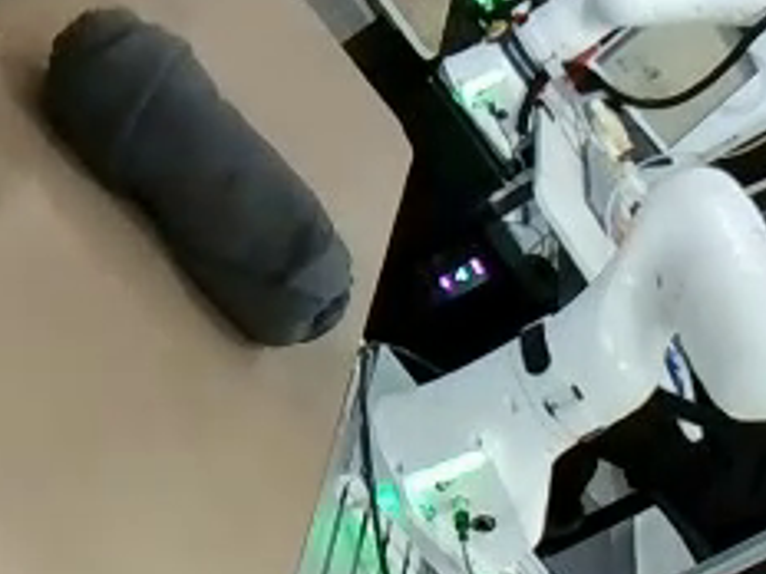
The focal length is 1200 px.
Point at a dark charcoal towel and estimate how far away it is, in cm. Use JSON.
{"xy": [140, 117], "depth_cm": 58.5}
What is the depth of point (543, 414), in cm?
102.6
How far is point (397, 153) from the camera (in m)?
1.081
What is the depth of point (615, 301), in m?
0.995
